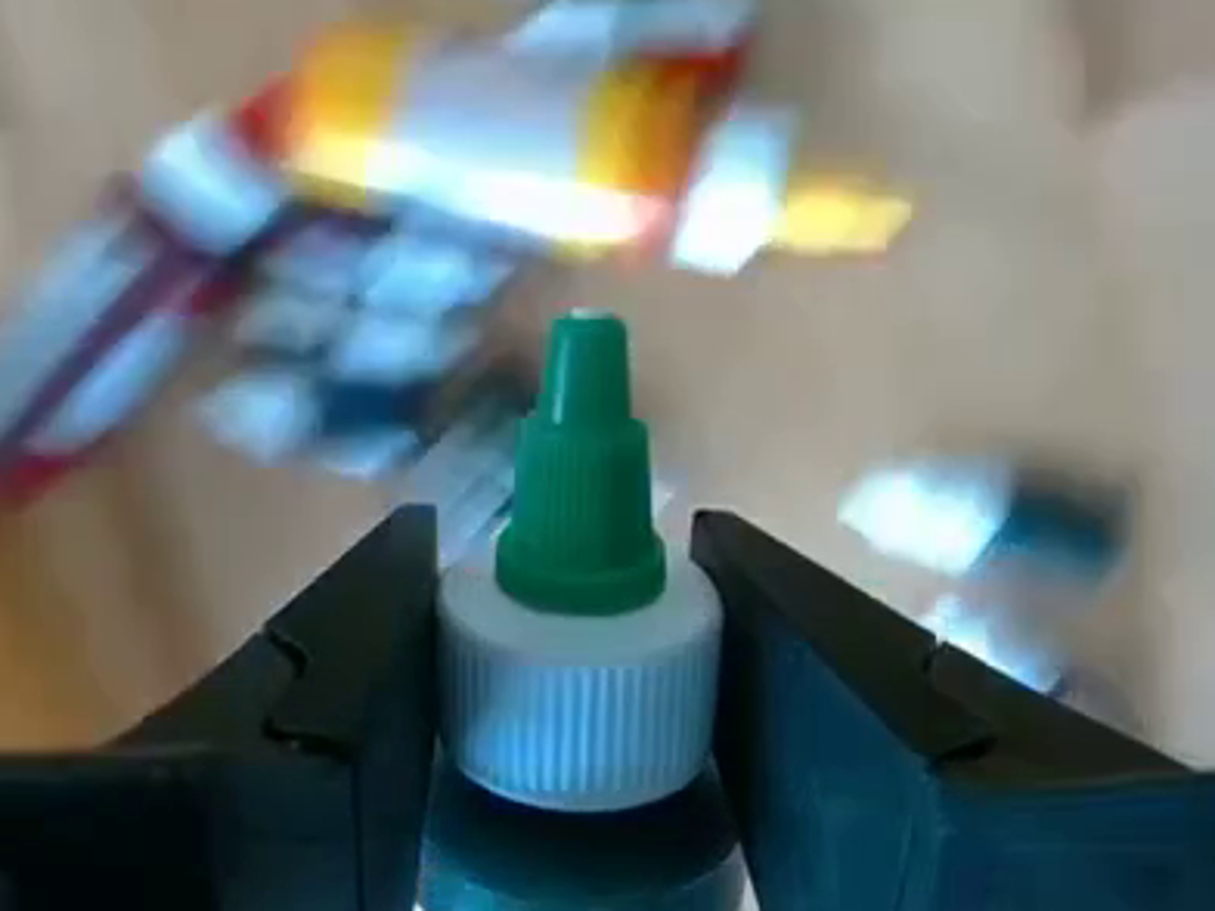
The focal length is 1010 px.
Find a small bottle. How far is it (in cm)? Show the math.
Location: (584, 627)
Edge pixels: (579, 314), (579, 810)
Apparent size = 810 - 314 = 496 px
True size ≈ 4.0 cm
Distance from the camera = focal length · true size / apparent size = 1010 · 4.0 / 496 = 8.1 cm
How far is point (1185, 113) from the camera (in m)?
0.192
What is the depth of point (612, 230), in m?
0.193
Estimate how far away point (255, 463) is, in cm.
24.1
